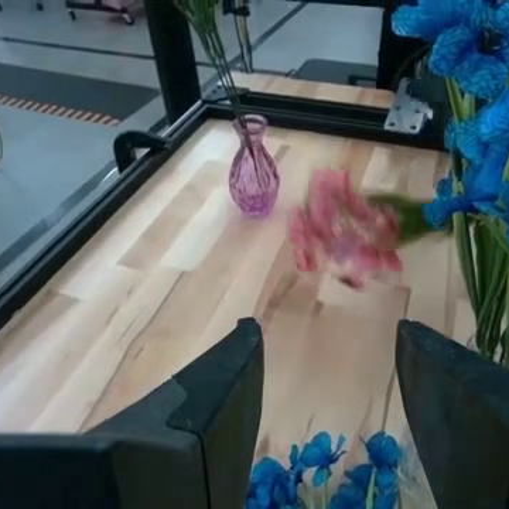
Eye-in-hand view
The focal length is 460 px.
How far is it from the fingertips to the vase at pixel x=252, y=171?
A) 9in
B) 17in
B)
